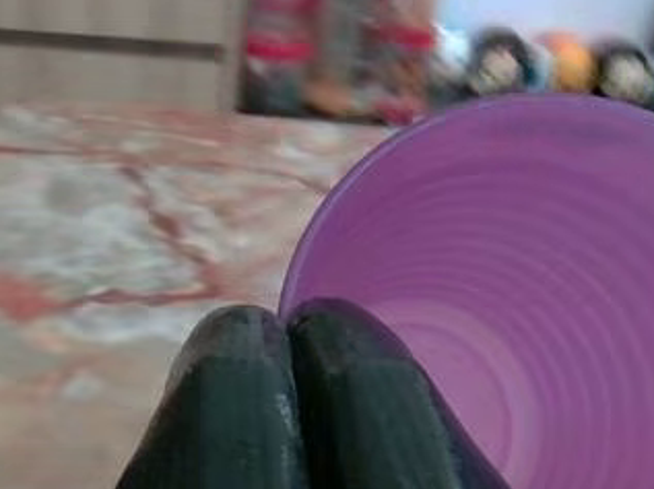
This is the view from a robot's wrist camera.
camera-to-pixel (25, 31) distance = 0.99 m
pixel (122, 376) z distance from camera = 0.38 m
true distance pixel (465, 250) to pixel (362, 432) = 0.09 m
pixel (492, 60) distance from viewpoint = 1.55 m
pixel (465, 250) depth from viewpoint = 0.16 m
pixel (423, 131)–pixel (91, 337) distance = 0.31 m
